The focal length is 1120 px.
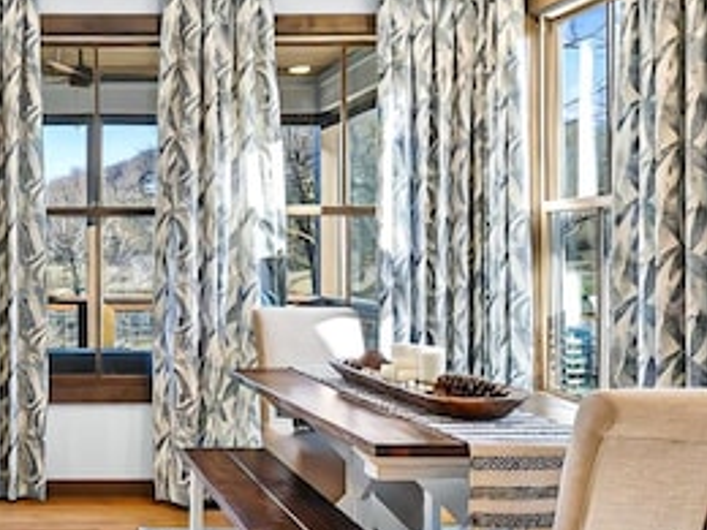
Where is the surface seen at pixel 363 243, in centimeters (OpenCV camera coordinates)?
(4, -11, 589)

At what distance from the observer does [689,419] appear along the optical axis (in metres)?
2.17

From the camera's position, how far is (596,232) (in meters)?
5.02

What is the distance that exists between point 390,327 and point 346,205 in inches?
27.6

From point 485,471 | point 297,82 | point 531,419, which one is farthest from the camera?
point 297,82

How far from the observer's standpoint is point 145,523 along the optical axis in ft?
16.5

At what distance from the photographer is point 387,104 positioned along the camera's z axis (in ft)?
18.5

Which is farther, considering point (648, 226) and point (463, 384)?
point (648, 226)

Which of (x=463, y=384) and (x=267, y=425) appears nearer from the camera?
(x=463, y=384)

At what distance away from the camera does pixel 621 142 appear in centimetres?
428

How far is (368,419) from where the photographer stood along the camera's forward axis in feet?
10.1

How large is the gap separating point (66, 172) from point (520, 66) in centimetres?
230

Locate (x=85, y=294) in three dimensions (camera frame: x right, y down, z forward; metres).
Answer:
(-1.38, 0.16, 5.64)

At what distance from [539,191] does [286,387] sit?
2.08 meters

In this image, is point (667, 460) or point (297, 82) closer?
point (667, 460)

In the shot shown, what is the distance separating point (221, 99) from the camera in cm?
548

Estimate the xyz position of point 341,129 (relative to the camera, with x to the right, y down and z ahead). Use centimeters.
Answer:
(-7, -71, 590)

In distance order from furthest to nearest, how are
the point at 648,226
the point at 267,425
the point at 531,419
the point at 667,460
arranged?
the point at 267,425 > the point at 648,226 > the point at 531,419 > the point at 667,460

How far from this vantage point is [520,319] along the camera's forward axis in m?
5.36

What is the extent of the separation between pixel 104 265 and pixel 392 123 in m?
1.63

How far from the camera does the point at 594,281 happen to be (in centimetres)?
507

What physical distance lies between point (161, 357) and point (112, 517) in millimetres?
824

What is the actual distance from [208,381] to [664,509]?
3.48m
